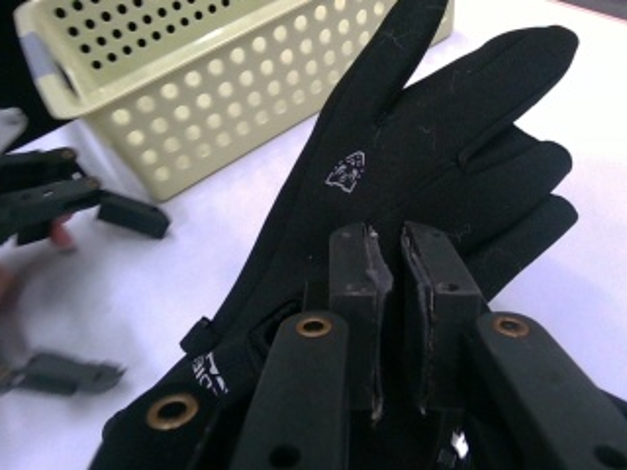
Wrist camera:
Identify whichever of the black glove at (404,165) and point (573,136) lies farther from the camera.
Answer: That would be point (573,136).
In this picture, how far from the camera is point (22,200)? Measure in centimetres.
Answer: 23.0 centimetres, roughly.
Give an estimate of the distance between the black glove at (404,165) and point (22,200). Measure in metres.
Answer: I get 0.211 metres.
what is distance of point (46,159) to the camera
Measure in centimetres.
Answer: Maybe 25.0 centimetres.
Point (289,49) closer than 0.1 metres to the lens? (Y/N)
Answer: N
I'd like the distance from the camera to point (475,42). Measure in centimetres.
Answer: 32.6 centimetres.
